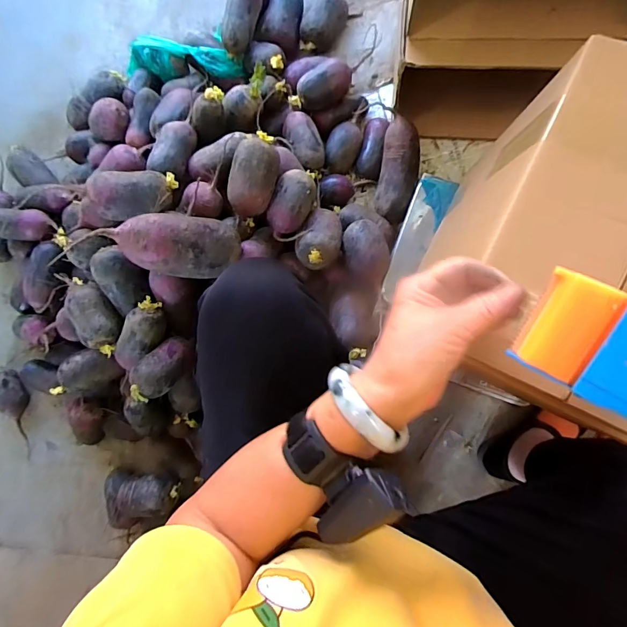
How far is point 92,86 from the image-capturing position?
0.75 metres

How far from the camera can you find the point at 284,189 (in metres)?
0.61

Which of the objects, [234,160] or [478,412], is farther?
[478,412]

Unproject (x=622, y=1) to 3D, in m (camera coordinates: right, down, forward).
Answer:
(0.416, -0.420, 0.535)

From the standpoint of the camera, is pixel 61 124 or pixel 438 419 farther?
pixel 61 124

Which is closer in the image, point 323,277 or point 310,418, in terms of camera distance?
point 310,418

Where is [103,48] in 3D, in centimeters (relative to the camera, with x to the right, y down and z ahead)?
(-43.2, -54.5, 81.6)

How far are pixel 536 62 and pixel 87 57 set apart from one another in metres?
0.84

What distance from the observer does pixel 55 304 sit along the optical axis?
0.72m

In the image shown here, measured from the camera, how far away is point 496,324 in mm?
260

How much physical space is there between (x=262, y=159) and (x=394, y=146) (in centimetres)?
24.1

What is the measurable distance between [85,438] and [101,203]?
0.45 metres

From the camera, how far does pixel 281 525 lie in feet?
0.98

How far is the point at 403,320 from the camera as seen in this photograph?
0.27 meters

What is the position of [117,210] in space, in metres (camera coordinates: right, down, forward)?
(-0.274, -0.143, 0.554)

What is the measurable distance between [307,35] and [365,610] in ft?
2.83

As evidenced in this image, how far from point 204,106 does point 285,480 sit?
583 mm

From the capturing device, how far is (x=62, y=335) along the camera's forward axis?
0.72 meters

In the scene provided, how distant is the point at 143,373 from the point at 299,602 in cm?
40.0

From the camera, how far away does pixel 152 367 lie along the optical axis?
560mm

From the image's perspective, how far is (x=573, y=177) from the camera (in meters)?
0.34

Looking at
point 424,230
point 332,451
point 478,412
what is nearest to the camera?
point 332,451

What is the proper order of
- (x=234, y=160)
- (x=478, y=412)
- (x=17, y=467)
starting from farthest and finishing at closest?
(x=17, y=467) > (x=478, y=412) > (x=234, y=160)
